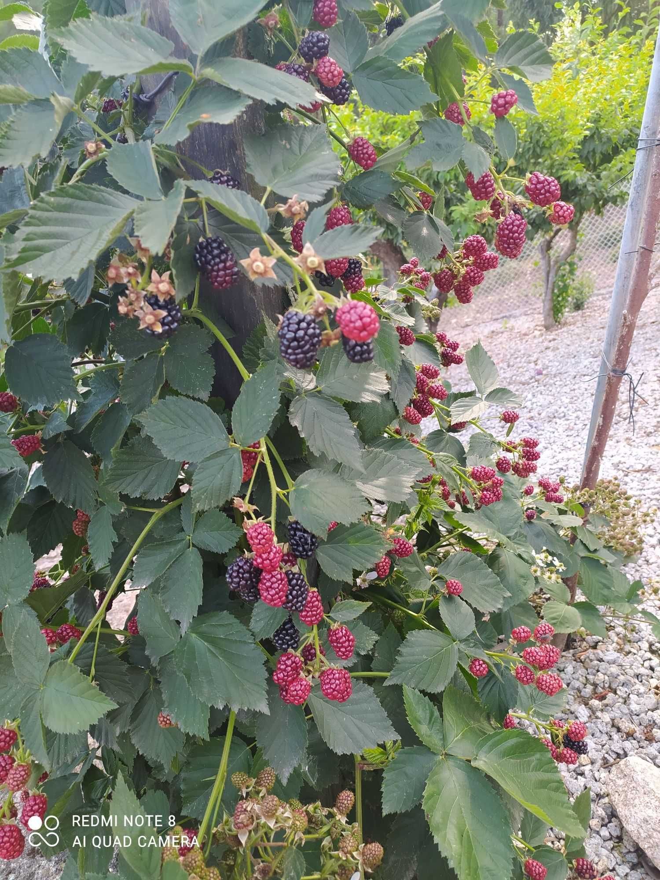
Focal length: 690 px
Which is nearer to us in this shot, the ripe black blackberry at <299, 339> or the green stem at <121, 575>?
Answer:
The ripe black blackberry
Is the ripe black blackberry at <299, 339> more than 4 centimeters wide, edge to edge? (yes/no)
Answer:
No
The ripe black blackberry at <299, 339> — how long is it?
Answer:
24 millimeters
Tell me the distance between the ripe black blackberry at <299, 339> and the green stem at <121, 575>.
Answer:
203 millimeters
